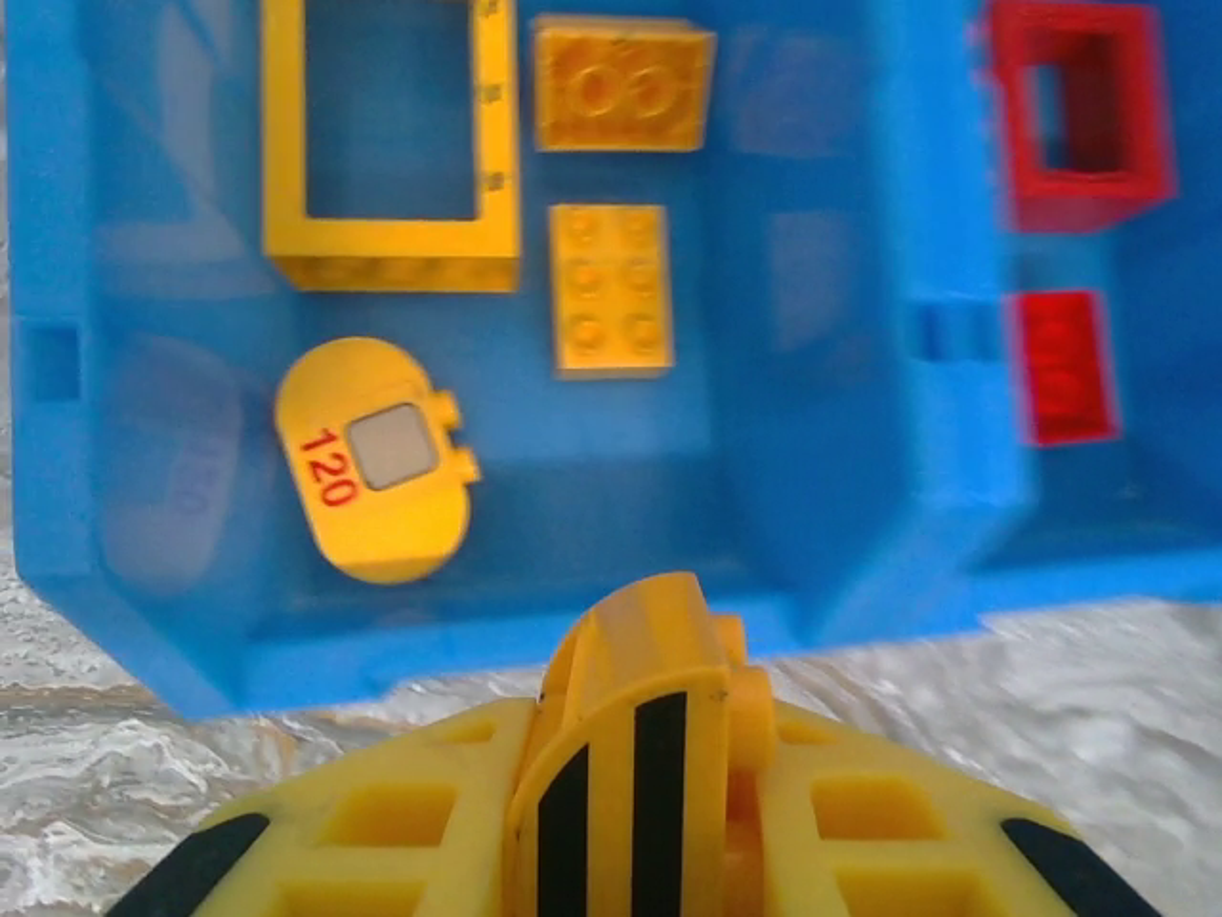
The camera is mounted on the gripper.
Suppose the sloped yellow lego seen at (621, 85) is centered in the frame; which way should the camera turn to center the rounded yellow lego seen at (363, 421) instead, left or right?
left
If each object's y is its pixel distance from the top edge of the image, which is nearer zero, the sloped yellow lego seen at (621, 85) or the rounded yellow lego seen at (363, 421)?
the sloped yellow lego
If x runs from the photo's left edge rightward, is the rounded yellow lego seen at (363, 421)'s x minus the sloped yellow lego seen at (621, 85)'s x positive?
no
